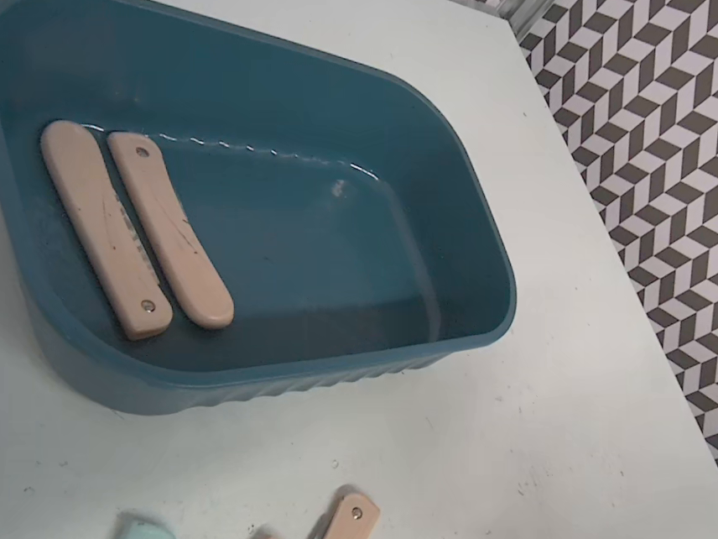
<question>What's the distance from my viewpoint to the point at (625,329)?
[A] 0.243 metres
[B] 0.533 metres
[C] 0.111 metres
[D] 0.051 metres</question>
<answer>B</answer>
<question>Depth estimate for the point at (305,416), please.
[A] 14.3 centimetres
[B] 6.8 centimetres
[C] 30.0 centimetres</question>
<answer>C</answer>
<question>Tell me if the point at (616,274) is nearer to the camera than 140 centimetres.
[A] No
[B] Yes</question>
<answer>B</answer>
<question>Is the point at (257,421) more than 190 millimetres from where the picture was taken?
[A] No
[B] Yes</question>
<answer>B</answer>
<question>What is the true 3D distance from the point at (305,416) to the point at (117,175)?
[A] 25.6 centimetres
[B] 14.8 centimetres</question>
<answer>B</answer>
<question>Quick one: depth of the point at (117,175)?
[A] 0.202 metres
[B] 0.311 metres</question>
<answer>B</answer>
